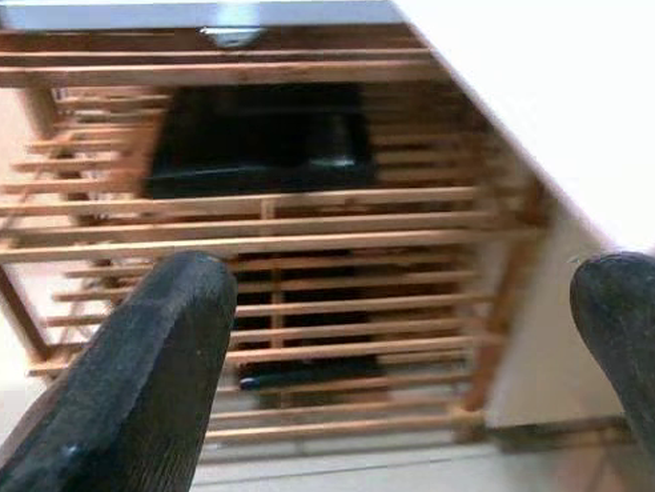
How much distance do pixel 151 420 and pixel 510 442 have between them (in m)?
0.939

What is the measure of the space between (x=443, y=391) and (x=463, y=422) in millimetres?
69

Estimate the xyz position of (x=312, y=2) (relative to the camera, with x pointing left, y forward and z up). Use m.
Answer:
(0.014, 0.473, 0.218)

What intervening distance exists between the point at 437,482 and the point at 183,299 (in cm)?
87.1

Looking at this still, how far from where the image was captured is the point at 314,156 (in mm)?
633

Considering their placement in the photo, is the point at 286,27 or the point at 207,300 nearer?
the point at 207,300

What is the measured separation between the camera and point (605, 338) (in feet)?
0.297

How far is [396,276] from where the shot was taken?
787 mm

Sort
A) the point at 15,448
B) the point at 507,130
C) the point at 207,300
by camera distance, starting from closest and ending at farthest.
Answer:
the point at 15,448 → the point at 207,300 → the point at 507,130

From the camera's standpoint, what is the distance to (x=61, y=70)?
0.462 m

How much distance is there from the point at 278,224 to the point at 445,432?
527 millimetres

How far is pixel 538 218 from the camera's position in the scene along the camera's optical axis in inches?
22.77

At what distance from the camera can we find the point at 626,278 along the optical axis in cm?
8.3

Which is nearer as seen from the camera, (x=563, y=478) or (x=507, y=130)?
(x=507, y=130)

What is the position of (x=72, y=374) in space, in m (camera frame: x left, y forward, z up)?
(0.030, 0.065, -0.015)

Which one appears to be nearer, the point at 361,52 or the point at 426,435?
the point at 361,52

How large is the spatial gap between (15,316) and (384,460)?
573 millimetres

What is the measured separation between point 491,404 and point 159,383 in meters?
0.804

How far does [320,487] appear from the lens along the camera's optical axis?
841 millimetres

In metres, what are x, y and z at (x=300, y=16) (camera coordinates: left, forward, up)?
(0.025, 0.480, 0.207)

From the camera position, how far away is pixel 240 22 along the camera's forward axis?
1.588 ft

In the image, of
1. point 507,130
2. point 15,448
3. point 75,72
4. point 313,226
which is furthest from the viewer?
point 313,226

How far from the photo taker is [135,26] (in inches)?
19.20
